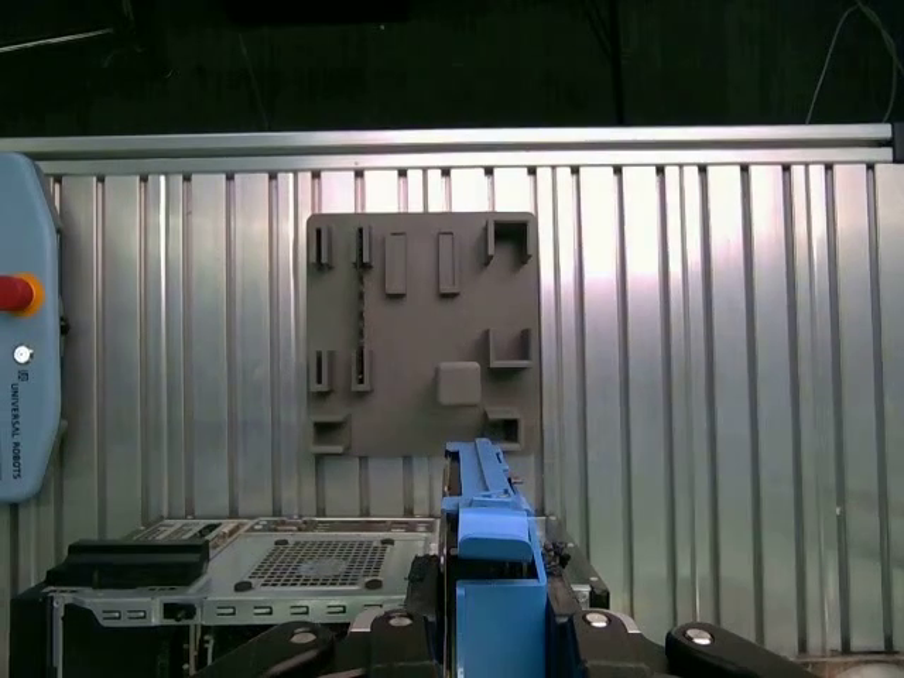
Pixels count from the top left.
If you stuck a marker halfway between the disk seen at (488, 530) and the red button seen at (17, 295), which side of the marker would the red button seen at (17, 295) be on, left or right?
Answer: left
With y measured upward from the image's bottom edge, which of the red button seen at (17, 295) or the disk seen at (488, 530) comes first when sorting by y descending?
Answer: the red button
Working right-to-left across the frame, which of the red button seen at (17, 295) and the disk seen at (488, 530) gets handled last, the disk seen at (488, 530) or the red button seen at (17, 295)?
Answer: the red button
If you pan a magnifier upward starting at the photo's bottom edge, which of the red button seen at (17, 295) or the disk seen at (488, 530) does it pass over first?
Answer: the disk
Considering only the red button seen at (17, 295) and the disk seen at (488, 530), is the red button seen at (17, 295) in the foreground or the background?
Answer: the background
